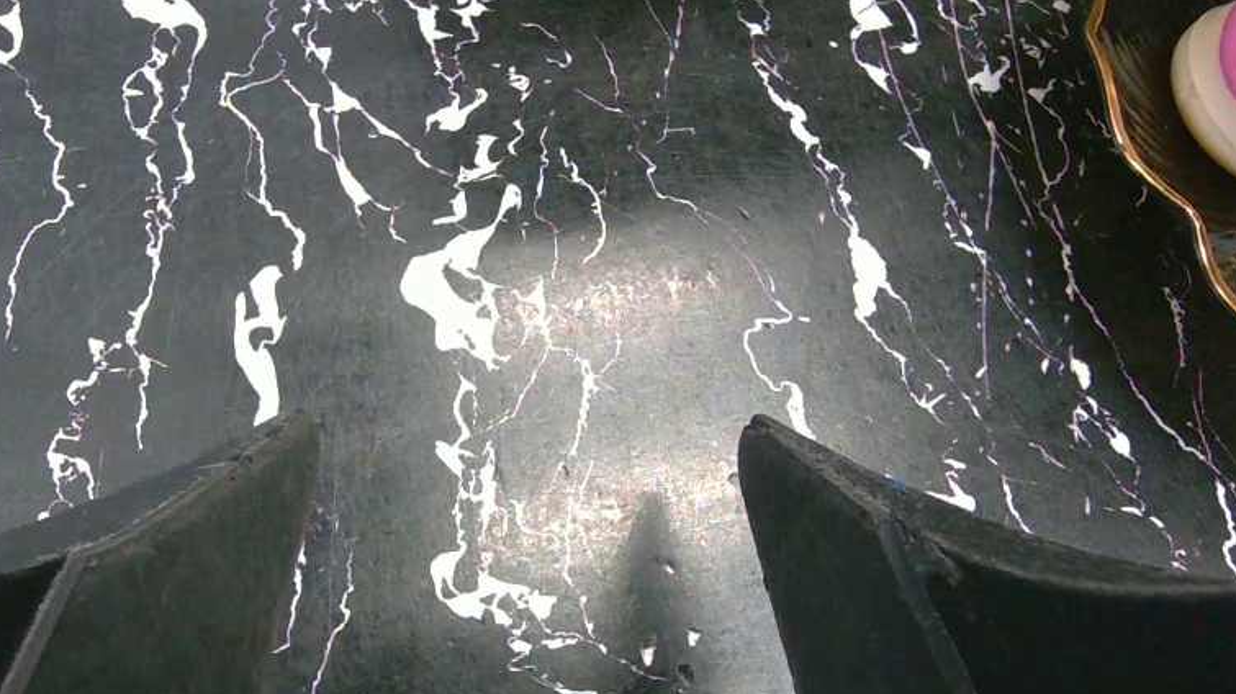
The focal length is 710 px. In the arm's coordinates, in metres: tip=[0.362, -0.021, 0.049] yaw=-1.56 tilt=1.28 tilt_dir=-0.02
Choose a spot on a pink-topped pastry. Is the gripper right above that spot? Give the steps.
Pink-topped pastry: at (1208, 53)
Spot straight below the gripper: (516, 466)
Error right in the image: about 0.215 m
Error up in the image: about 0.129 m
Image right, in the arm's axes = (cos(yaw), sin(yaw)) = (cos(-1.56), sin(-1.56)) = (0.011, -1.000)
Image up, in the arm's axes = (-sin(yaw), cos(yaw)) = (1.000, 0.011)
Move = error right * image right + error up * image up = 0.215 * (0.011, -1.000) + 0.129 * (1.000, 0.011) = (0.131, -0.214) m
New position = tip + move = (0.362, -0.021) + (0.131, -0.214) = (0.493, -0.235) m
Length of the move = sqrt(0.131^2 + (-0.214)^2) = 0.251 m
Lined up (within 0.02 m)? 0.251 >= 0.02, so no
